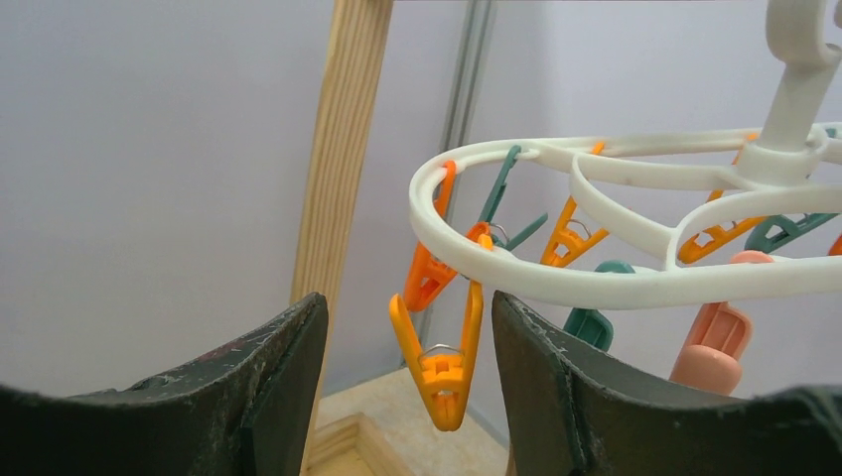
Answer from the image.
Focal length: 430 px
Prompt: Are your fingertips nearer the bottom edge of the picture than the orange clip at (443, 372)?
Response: no

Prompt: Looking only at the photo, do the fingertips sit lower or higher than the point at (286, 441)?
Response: higher

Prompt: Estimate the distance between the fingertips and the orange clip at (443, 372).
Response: approx. 2.9 cm

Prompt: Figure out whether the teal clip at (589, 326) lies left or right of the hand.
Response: right

